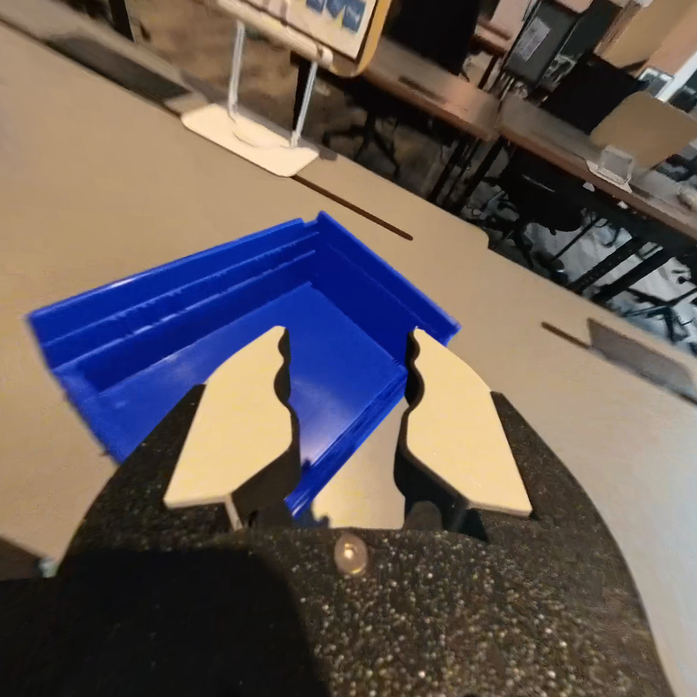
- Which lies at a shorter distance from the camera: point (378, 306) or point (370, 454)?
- Point (370, 454)
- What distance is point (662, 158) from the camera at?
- 134.7 centimetres
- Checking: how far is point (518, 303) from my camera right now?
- 59.3 centimetres
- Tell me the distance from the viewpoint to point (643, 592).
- 34.1 centimetres
